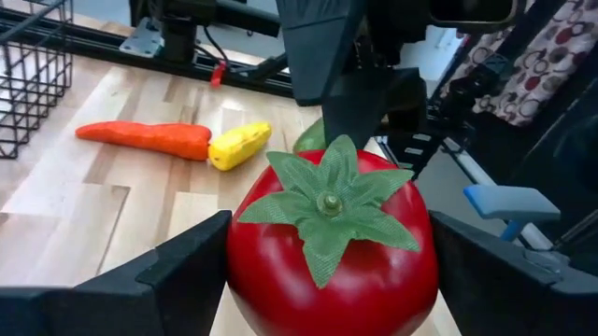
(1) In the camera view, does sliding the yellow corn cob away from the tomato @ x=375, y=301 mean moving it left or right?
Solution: Left.
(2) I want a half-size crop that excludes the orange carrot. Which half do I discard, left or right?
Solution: Left.
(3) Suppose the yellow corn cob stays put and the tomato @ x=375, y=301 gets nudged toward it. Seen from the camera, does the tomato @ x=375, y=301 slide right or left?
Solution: Left.
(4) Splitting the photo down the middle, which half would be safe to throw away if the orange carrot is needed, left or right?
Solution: Right.
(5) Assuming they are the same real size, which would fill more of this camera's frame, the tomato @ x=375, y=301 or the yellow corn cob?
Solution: The tomato.
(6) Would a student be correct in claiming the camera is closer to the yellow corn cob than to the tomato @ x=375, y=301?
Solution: No.
